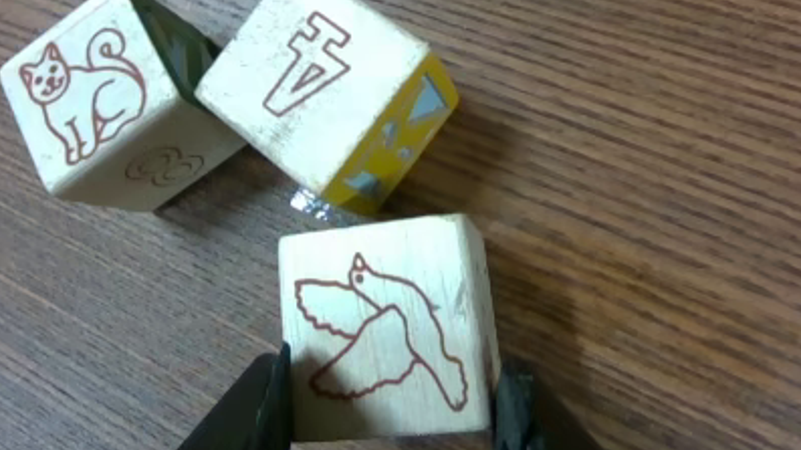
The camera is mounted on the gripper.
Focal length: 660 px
### narrower than 0.02 m, the cat cube at pixel [126, 140]?
No.

### The bird cube at pixel [386, 289] is how far from the camera? No need to be exact.
About 0.10 m.

### Tell me how far into the scene the cat cube at pixel [126, 140] sits, measured from the camera. No need to be exact.
About 0.11 m.

